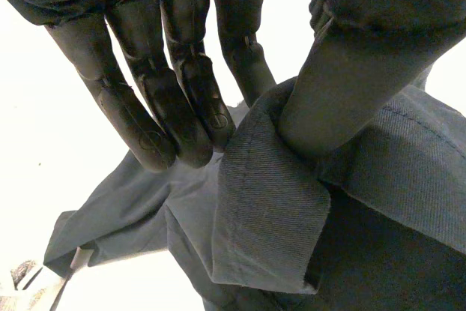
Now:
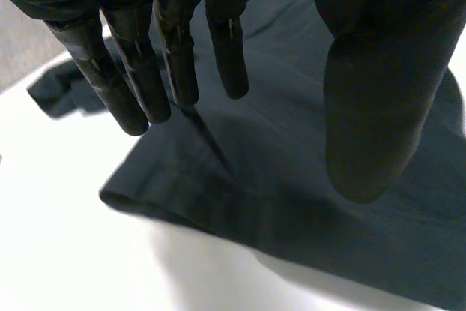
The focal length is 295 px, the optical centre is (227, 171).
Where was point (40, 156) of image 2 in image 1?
[105, 272]
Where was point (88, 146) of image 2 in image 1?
[149, 261]
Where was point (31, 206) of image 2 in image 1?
out of view
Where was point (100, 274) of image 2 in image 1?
out of view
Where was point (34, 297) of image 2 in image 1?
out of view
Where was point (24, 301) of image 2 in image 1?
out of view
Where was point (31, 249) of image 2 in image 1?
out of view
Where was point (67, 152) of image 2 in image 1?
[129, 268]
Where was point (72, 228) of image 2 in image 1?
out of view
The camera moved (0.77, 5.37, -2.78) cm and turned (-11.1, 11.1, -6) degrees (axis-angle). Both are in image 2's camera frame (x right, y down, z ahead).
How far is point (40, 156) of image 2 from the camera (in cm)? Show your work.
In image 1: (105, 272)
Lens distortion: small
With the camera's turn undone = (105, 272) rotated by (11.1, -11.1, 6) degrees = (31, 202)
Parallax in y = 202 - 156 = 46 px
Pixels from centre = 202 - 171 = 31 px
Depth = (focal length * move down - pixels from centre * move ahead) / parallax = (295 * 5.37 - 31 * (-2.78)) / 46 = (1584.15 - (-86.18)) / 46 = 1670.33 / 46 = 36.3 cm
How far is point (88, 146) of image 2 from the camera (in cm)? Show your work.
In image 1: (149, 261)
Lens distortion: small
With the camera's turn undone = (149, 261) rotated by (11.1, -11.1, 6) degrees = (81, 194)
Parallax in y = 194 - 146 = 48 px
Pixels from centre = 194 - 171 = 23 px
Depth = (focal length * move down - pixels from centre * move ahead) / parallax = (295 * 5.37 - 23 * (-2.78)) / 48 = (1584.15 - (-63.94)) / 48 = 1648.09 / 48 = 34.3 cm
